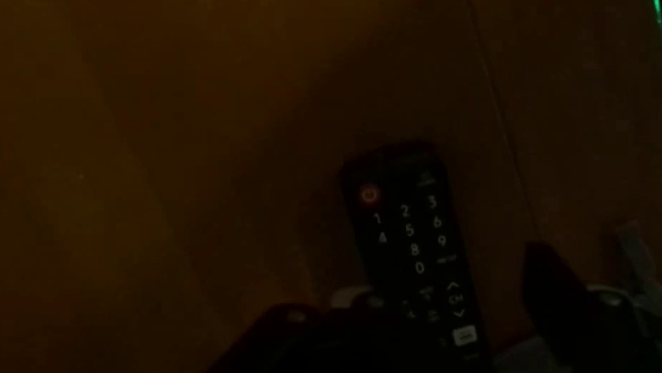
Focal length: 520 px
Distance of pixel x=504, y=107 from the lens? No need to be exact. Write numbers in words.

twenty-three centimetres

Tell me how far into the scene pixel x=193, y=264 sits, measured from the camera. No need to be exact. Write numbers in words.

twenty-four centimetres

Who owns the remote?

Can't tell from the photo

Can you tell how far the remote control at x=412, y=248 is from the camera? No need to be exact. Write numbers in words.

twenty-one centimetres

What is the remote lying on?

A brown, wood-like surface

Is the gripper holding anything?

It doesn't appear to be

